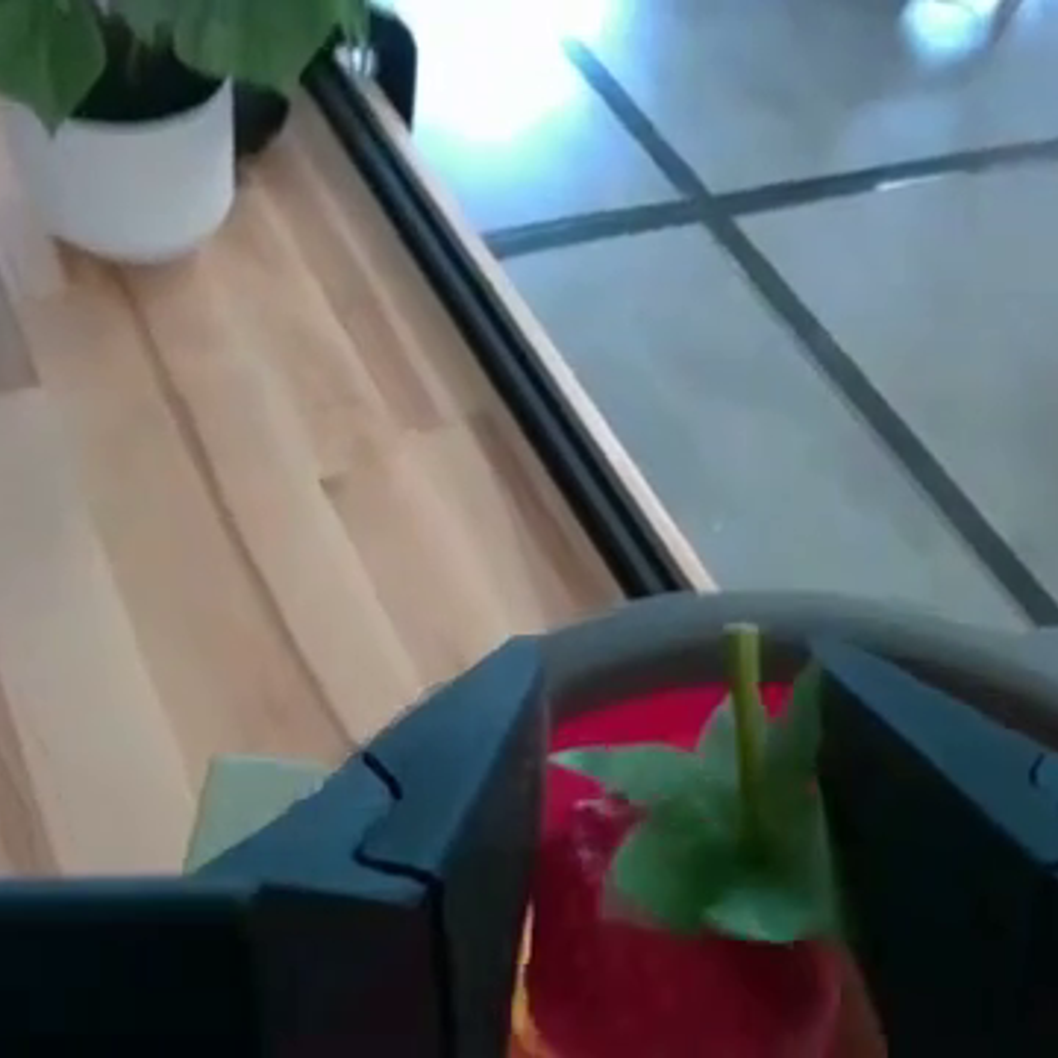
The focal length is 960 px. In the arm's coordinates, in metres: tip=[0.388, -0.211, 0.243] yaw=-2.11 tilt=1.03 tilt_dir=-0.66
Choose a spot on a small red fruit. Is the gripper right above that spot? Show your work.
Small red fruit: pixel (601, 862)
Going straight down, the gripper lands at: (474, 1047)
Error right in the picture: about -0.010 m (as if seen from straight overhead; perspective puts the point's pixel right of the landing spot)
Error up in the picture: about -0.020 m (as if seen from straight overhead; perspective puts the point's pixel above the landing spot)
Picture right, in the arm's axes = (cos(yaw), sin(yaw)) = (cos(-2.11), sin(-2.11)) = (-0.513, -0.858)
Picture up, in the arm's axes = (-sin(yaw), cos(yaw)) = (0.858, -0.513)
Move = error right * picture right + error up * picture up = -0.010 * (-0.513, -0.858) + (-0.020) * (0.858, -0.513) = (-0.012, 0.019) m
New position = tip + move = (0.388, -0.211) + (-0.012, 0.019) = (0.376, -0.192) m
Length of the move = sqrt((-0.012)^2 + 0.019^2) = 0.022 m
Lined up (within 0.02 m)? 0.022 >= 0.02, so no
